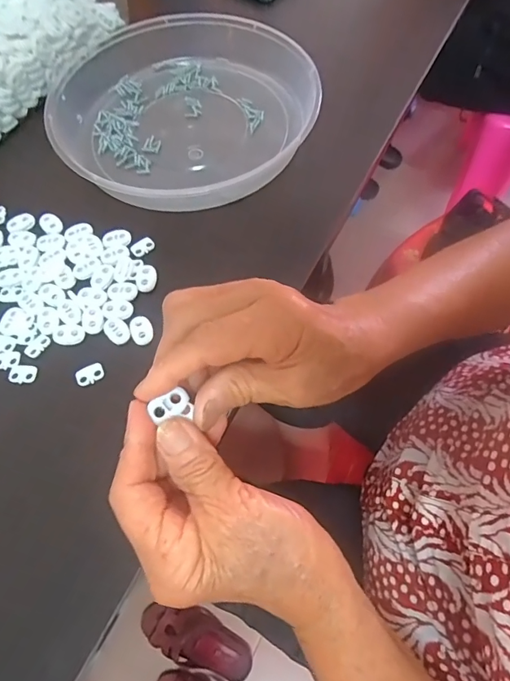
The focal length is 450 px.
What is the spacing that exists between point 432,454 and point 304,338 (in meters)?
0.186

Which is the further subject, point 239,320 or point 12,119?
point 12,119

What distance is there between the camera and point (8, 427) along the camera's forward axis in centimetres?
30.3

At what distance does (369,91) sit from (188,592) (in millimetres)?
843

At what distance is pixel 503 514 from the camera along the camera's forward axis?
242mm

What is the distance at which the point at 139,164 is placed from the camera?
406 mm

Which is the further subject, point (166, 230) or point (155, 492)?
point (166, 230)

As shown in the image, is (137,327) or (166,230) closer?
(137,327)

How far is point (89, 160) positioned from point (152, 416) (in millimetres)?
283

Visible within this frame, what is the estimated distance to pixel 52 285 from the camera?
1.135ft

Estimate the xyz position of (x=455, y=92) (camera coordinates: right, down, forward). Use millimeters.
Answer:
(383, -473, 860)

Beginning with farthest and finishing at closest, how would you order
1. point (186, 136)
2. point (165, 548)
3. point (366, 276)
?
point (366, 276), point (186, 136), point (165, 548)

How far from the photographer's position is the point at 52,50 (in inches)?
17.40

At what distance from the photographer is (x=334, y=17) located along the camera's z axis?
2.245 ft

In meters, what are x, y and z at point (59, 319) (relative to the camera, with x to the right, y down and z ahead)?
(-0.144, -0.015, 0.332)

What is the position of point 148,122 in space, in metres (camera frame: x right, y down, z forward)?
(-0.102, -0.207, 0.430)

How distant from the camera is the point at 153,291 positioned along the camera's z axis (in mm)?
344

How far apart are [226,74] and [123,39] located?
10.8 centimetres

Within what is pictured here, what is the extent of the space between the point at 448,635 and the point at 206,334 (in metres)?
0.255

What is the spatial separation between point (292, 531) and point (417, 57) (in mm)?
777

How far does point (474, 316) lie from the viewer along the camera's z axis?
293mm

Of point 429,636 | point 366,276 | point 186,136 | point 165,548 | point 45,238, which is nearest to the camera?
point 165,548

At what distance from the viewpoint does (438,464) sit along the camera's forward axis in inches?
12.67
